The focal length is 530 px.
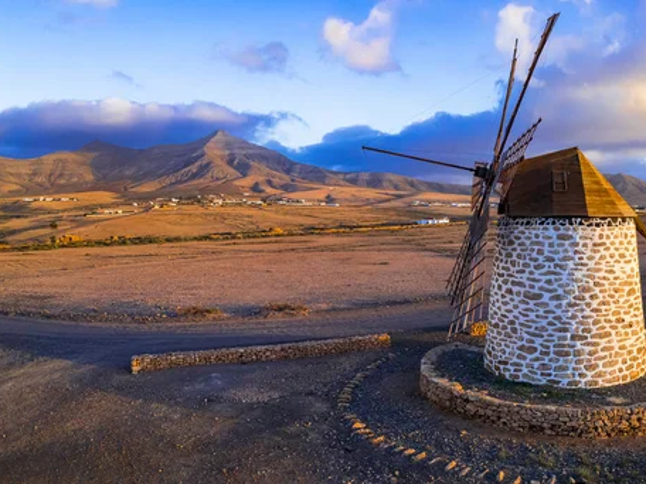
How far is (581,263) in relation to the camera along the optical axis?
12128 millimetres

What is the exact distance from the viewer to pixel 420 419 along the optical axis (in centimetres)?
1238

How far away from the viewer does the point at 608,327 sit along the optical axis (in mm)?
12278

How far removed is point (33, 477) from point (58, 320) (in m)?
14.4

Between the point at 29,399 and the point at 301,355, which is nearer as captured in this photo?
the point at 29,399

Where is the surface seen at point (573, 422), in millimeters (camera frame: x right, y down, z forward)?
(5240, 3789, 11103)

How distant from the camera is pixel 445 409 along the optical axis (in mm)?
12744

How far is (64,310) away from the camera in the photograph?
1013 inches

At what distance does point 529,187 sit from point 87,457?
11.9 m

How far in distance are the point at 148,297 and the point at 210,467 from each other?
19.7 m

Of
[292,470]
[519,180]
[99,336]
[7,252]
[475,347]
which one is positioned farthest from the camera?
[7,252]

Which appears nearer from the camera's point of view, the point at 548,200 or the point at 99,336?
the point at 548,200

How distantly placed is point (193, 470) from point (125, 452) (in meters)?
1.88

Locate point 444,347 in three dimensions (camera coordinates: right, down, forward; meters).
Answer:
(3.66, 3.19, 15.96)

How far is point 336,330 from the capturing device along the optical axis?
21134mm

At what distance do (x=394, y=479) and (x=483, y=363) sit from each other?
543 centimetres

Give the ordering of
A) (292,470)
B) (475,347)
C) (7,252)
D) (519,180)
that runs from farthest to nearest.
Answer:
1. (7,252)
2. (475,347)
3. (519,180)
4. (292,470)

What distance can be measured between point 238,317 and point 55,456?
496 inches

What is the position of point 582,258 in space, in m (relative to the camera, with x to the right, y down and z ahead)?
(5.95, 0.38, 12.13)

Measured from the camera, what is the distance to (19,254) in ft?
175

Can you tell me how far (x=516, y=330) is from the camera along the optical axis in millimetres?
12767

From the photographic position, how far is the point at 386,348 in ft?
60.2

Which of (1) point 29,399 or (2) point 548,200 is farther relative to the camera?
(1) point 29,399
